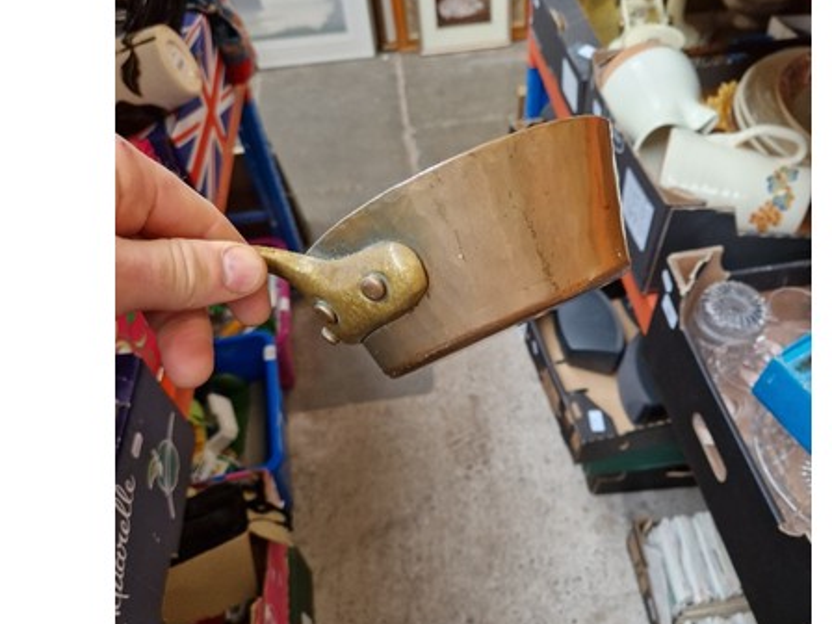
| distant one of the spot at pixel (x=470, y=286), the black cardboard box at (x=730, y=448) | black cardboard box at (x=730, y=448) |
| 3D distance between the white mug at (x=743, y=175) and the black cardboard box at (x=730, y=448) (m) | 0.3 |
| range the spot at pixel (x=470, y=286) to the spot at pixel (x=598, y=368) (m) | 0.9 |
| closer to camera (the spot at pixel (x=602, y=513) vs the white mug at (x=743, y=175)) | white mug at (x=743, y=175) |
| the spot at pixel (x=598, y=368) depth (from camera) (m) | 1.5 |
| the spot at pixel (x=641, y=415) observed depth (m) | 1.4 |
